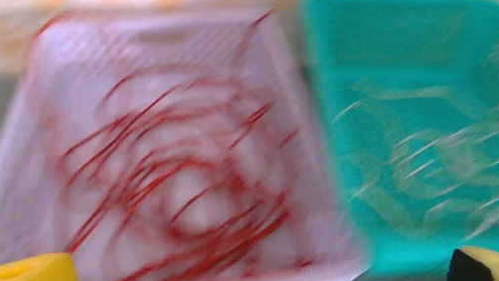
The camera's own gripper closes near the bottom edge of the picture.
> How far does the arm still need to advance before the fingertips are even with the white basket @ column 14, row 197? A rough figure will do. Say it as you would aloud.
Seven inches.
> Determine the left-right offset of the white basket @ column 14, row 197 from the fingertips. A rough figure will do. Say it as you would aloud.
Left by eight inches.
